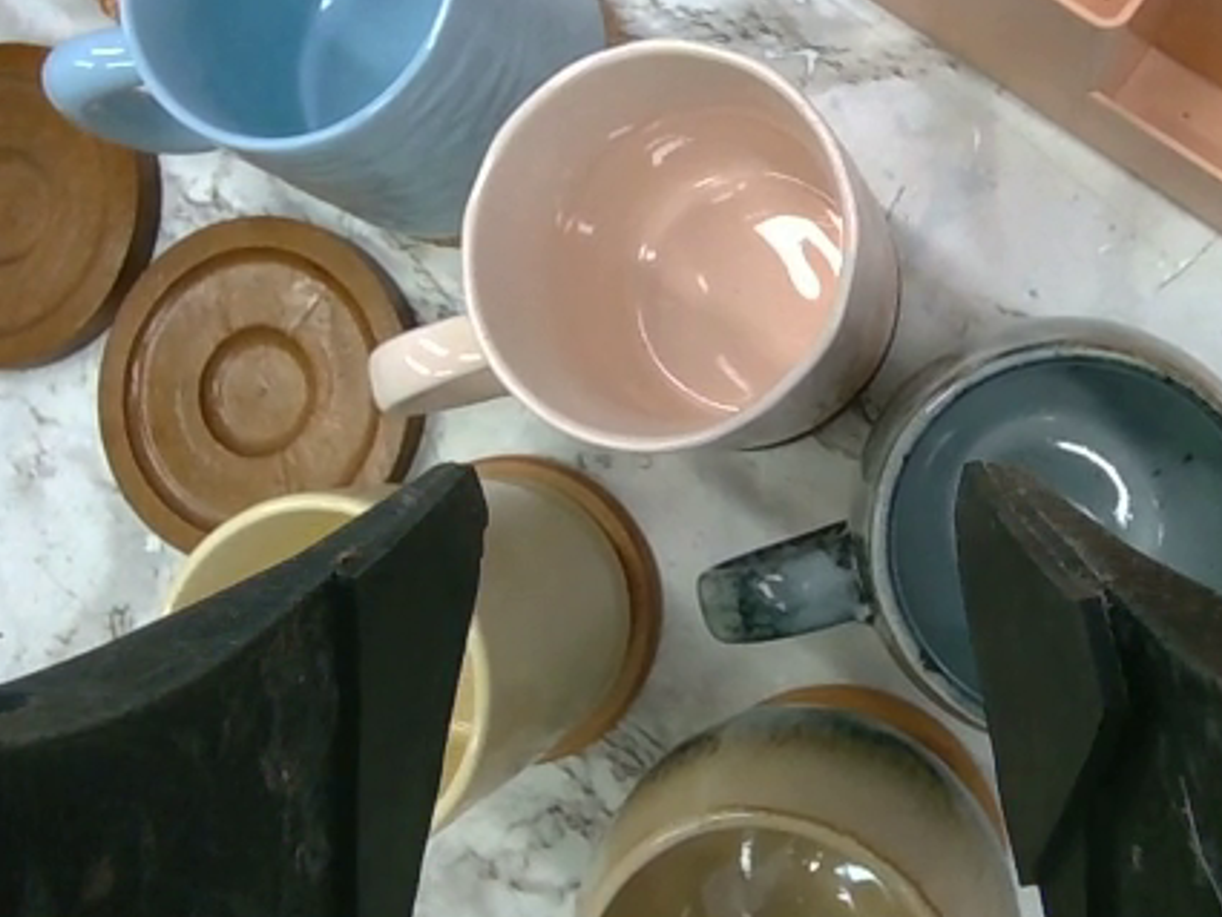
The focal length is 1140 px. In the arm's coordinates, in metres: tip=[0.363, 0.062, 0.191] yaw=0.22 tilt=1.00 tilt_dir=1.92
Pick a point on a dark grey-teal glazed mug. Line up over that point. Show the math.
Dark grey-teal glazed mug: at (1099, 409)
Spot straight below the gripper: (858, 473)
Gap right in the image ~ 0.065 m
Gap up in the image ~ 0.016 m
Image right, in the arm's axes = (cos(yaw), sin(yaw)) = (cos(0.22), sin(0.22)) = (0.976, 0.218)
Image up, in the arm's axes = (-sin(yaw), cos(yaw)) = (-0.218, 0.976)
Move = gap right * image right + gap up * image up = 0.065 * (0.976, 0.218) + 0.016 * (-0.218, 0.976) = (0.060, 0.030) m
Goal = tip + move = (0.363, 0.062) + (0.060, 0.030) = (0.423, 0.092) m
Distance to move = sqrt(0.060**2 + 0.030**2) = 0.067 m
Lined up before moving (within 0.02 m)? 0.067 >= 0.02, so no
